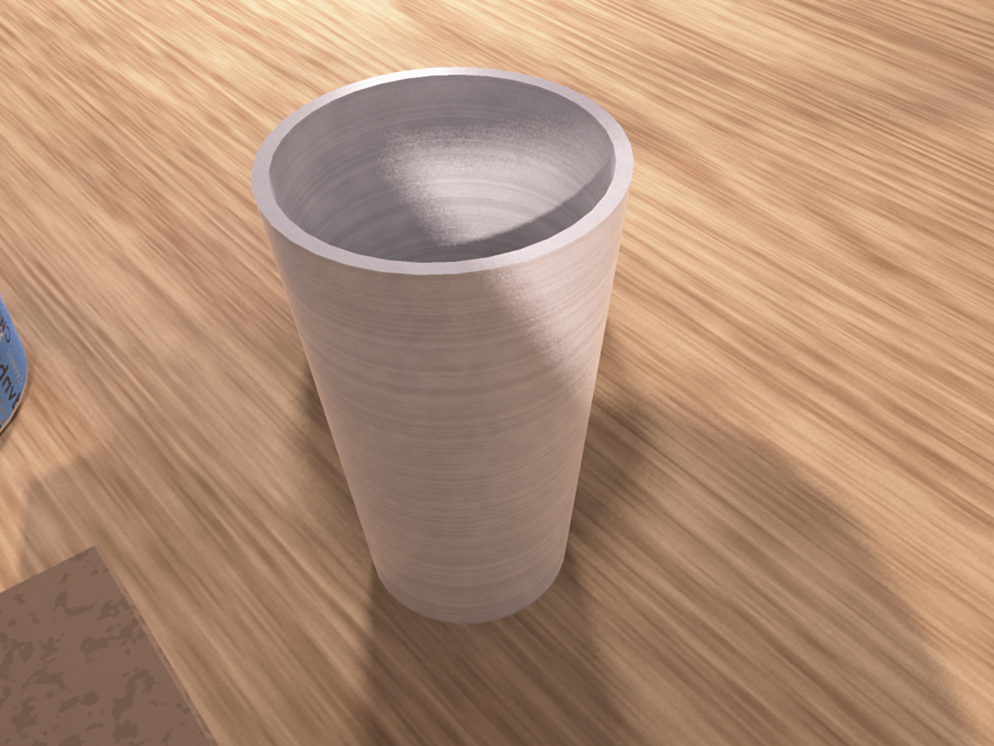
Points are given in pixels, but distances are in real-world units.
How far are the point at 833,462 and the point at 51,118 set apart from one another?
1.032ft

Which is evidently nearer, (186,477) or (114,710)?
(114,710)

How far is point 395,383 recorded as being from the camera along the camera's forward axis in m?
0.187

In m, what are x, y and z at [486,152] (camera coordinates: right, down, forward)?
(-0.002, -0.045, 0.222)

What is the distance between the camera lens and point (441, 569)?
0.755ft

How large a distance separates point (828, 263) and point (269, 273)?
0.174 meters

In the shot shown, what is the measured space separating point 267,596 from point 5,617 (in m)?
0.109

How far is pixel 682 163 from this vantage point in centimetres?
38.3

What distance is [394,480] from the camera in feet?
0.688

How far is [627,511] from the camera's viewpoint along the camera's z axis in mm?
269

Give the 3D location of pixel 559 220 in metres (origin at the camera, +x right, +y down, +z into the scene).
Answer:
(0.013, -0.031, 0.220)

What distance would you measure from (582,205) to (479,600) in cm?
8.9

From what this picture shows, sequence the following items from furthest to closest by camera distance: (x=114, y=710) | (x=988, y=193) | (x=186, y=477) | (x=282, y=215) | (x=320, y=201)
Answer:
(x=988, y=193)
(x=186, y=477)
(x=320, y=201)
(x=282, y=215)
(x=114, y=710)

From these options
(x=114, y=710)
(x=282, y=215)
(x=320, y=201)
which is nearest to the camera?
(x=114, y=710)

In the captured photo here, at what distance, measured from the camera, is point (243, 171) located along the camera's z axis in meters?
0.386

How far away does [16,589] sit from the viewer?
150 mm

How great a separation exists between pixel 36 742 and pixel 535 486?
0.106 m

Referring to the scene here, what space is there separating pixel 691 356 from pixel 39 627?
0.204 m

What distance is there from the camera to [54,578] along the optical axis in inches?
5.97

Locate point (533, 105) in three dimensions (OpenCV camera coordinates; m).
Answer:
(0.007, -0.052, 0.211)

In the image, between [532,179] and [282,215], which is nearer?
[282,215]

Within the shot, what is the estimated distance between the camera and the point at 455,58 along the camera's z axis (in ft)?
1.458

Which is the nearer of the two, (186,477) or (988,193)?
(186,477)
